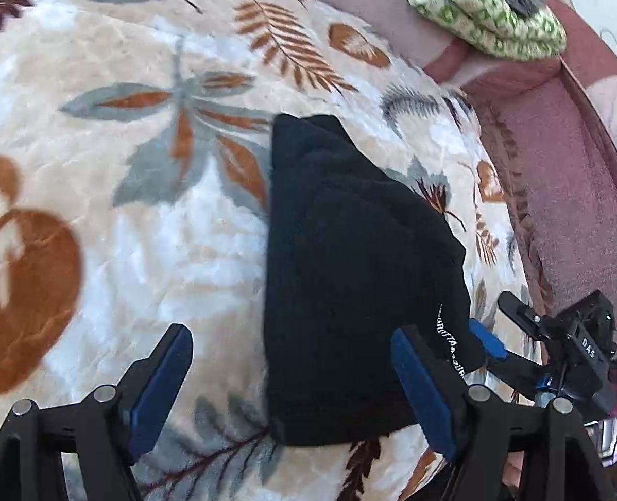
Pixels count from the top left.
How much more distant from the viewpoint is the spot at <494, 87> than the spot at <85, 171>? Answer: 0.522m
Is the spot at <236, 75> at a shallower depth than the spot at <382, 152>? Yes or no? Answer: Yes
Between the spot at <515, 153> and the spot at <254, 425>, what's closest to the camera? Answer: The spot at <254, 425>
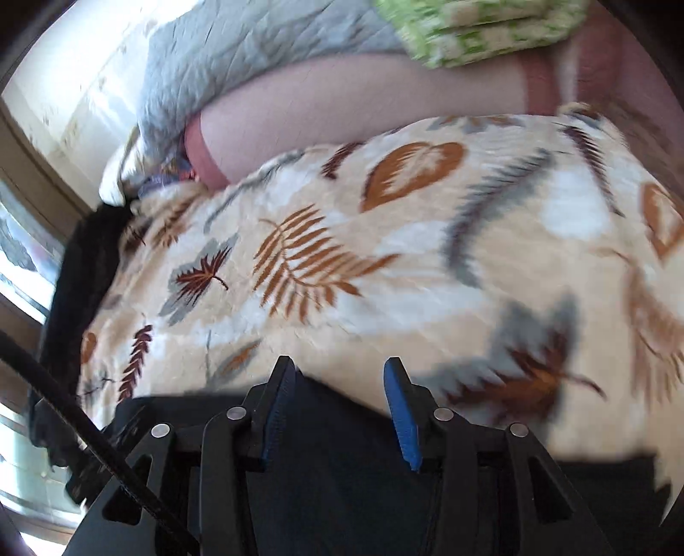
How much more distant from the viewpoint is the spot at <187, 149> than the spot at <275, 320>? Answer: 0.218m
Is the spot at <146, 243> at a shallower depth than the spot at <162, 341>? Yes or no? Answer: No
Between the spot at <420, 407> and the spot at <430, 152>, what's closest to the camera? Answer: The spot at <420, 407>
